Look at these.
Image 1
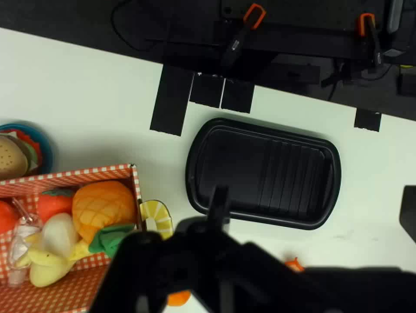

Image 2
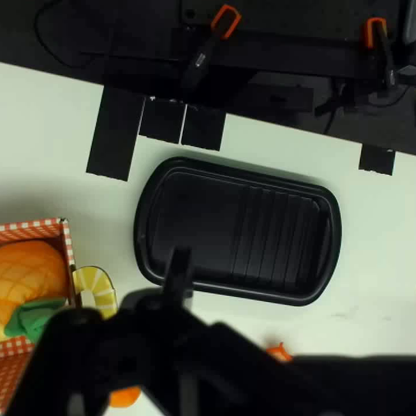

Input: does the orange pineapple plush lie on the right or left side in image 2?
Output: Left.
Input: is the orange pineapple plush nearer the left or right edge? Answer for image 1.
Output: Left.
